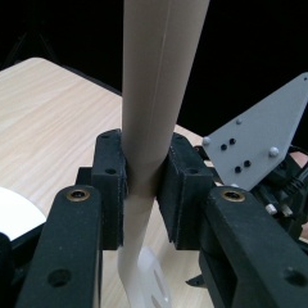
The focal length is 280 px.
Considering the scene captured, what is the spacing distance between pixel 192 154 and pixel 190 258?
283mm

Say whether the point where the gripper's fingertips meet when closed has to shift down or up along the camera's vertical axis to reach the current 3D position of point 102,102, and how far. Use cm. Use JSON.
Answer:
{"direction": "up", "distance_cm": 10.1}

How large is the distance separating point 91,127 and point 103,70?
1.028 meters

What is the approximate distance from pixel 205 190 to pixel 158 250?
0.278 m

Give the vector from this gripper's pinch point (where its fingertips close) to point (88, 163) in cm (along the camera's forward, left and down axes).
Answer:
(29.2, 9.4, 1.2)

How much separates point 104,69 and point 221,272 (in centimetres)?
143.0

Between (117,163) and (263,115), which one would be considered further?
(263,115)

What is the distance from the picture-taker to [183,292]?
12.39 inches

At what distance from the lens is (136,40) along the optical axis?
6.5 centimetres

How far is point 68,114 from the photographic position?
470mm

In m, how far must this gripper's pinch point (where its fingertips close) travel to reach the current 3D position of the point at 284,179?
0.128

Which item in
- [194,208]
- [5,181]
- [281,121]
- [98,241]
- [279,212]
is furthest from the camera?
[5,181]

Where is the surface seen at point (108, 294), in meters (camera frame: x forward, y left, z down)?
(0.285, 0.048, 0.146)

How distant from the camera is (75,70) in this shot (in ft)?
4.904

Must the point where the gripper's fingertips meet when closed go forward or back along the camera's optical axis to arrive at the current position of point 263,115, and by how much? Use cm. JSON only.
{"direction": "forward", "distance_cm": 8.8}

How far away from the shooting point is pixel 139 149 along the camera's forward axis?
0.088 meters

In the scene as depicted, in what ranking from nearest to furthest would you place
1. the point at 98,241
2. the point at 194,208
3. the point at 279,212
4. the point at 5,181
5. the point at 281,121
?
1. the point at 98,241
2. the point at 194,208
3. the point at 281,121
4. the point at 279,212
5. the point at 5,181

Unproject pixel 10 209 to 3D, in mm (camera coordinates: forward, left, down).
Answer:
(304, 165, 65)

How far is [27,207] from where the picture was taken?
312 millimetres

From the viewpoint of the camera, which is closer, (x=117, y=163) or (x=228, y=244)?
(x=228, y=244)

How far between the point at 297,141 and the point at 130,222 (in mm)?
1297

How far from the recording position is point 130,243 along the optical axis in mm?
135

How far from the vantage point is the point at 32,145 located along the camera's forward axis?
1.297 feet

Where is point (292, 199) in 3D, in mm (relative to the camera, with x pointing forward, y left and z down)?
(212, -98, 33)

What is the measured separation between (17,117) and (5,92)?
0.238ft

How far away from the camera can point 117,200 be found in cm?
8.2

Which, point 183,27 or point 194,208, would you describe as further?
point 194,208
